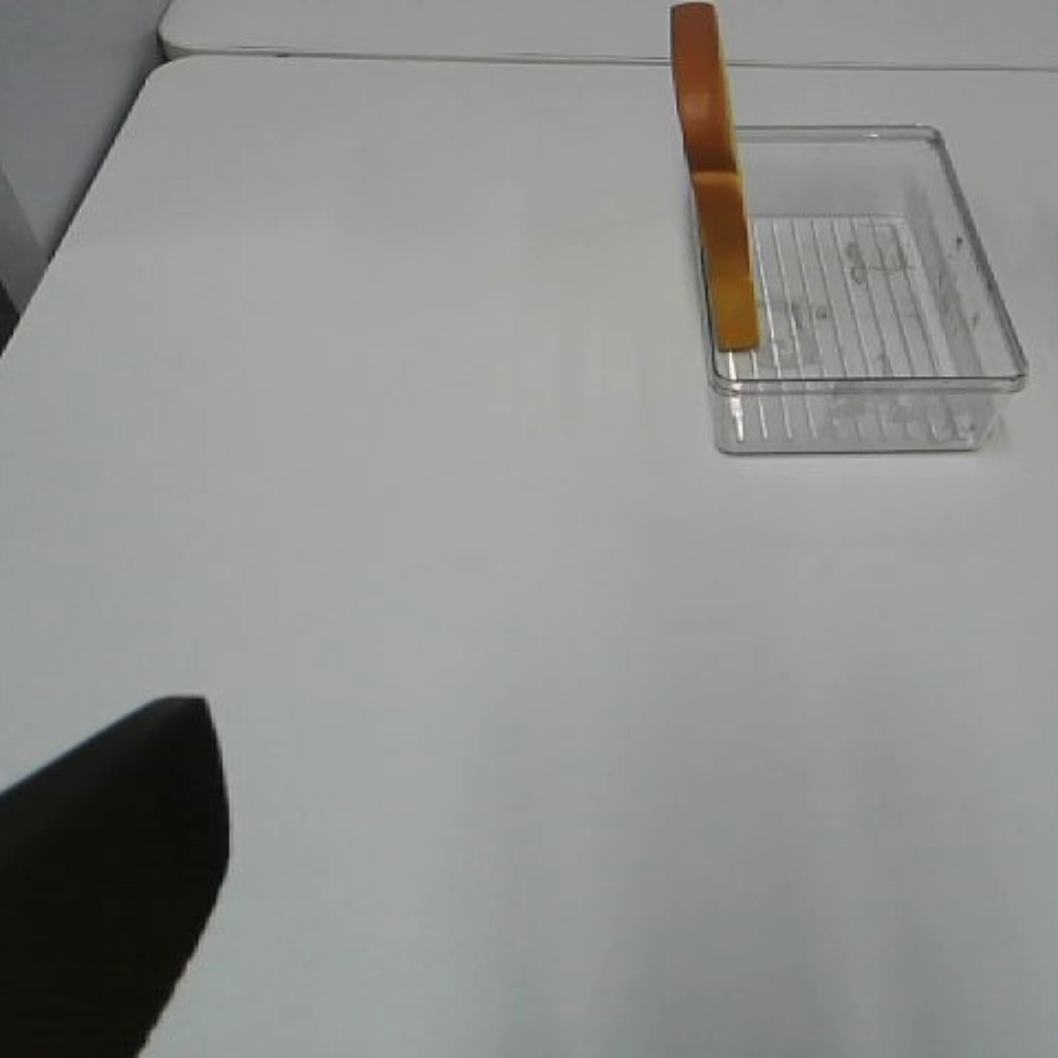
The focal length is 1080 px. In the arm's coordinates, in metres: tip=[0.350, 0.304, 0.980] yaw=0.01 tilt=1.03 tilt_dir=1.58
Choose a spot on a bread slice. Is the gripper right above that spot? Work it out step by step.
Bread slice: pixel (721, 199)
Spot straight below the gripper: below the picture
Error right in the picture ≈ 0.031 m
Error up in the picture ≈ 0.328 m
Picture right, in the arm's axes = (cos(yaw), sin(yaw)) = (cos(0.01), sin(0.01)) = (1.000, 0.010)
Picture up, in the arm's axes = (-sin(yaw), cos(yaw)) = (-0.010, 1.000)
Move = error right · picture right + error up · picture up = 0.031 · (1.000, 0.010) + 0.328 · (-0.010, 1.000) = (0.028, 0.328) m
New position = tip + move = (0.350, 0.304) + (0.028, 0.328) = (0.378, 0.632) m
Distance to move = √(0.028² + 0.328²) = 0.329 m
Lined up (within 0.02 m)? 0.329 ≥ 0.02, so no
